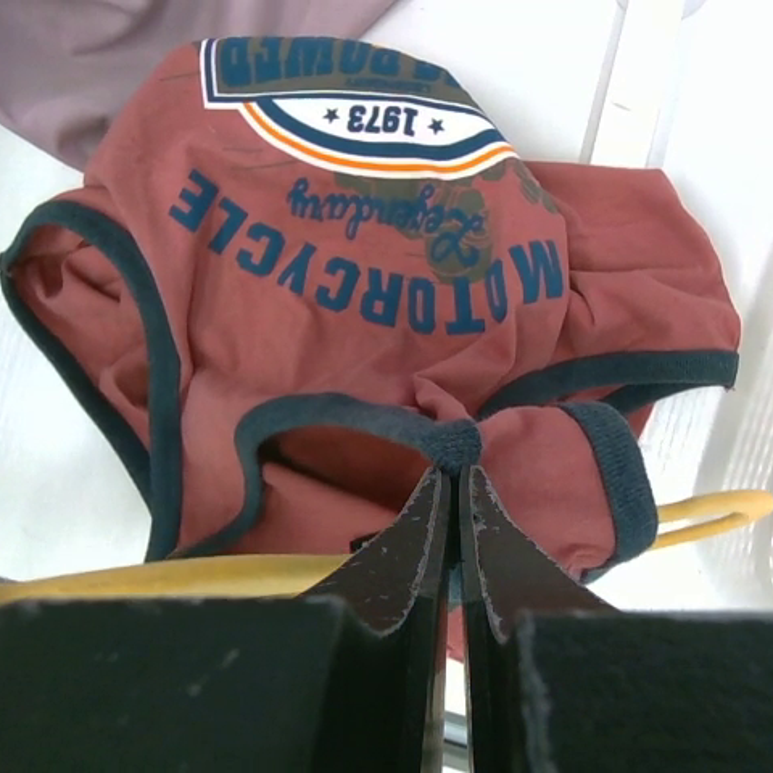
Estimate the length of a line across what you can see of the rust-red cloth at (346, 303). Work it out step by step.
Real size ≈ 38.4 cm
Opposite edges: (5, 288), (737, 321)
Apparent size = √((737 - 5)² + (321 - 288)²) = 733 px
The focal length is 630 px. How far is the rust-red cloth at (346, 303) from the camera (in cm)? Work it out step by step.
Depth = focal length · real size / apparent size = 630 · 38.4 / 733 = 33.0 cm
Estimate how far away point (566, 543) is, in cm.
17.2
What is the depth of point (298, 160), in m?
0.30
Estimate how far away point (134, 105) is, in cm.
30.2
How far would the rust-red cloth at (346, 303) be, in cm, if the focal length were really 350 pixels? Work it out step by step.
Depth = focal length · real size / apparent size = 350 · 38.4 / 733 = 18.3 cm
